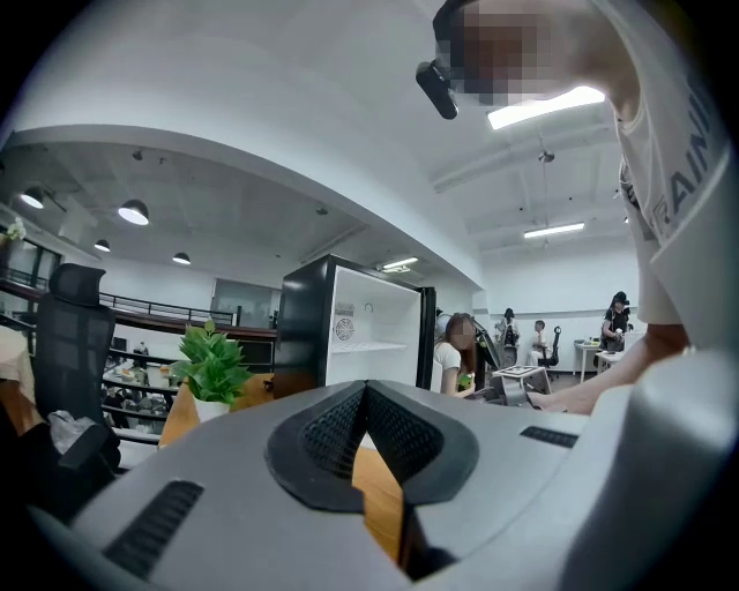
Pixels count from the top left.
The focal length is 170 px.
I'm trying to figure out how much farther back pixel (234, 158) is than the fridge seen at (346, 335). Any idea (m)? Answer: 0.267
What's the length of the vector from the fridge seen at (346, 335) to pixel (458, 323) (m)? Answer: 0.864
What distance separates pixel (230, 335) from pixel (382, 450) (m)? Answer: 1.110
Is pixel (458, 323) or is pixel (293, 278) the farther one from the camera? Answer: pixel (458, 323)
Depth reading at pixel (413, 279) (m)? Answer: 5.537
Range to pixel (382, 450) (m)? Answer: 0.082
